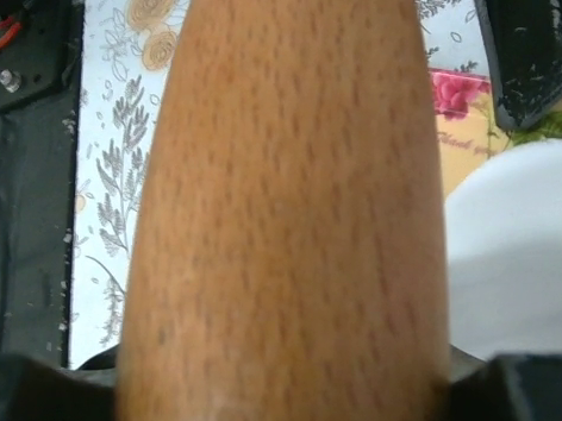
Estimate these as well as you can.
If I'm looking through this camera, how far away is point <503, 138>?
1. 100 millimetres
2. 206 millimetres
2. 206 millimetres

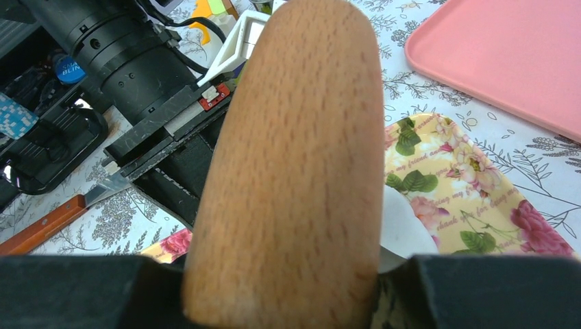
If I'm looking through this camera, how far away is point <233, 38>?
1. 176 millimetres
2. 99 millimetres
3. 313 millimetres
1. 176 millimetres

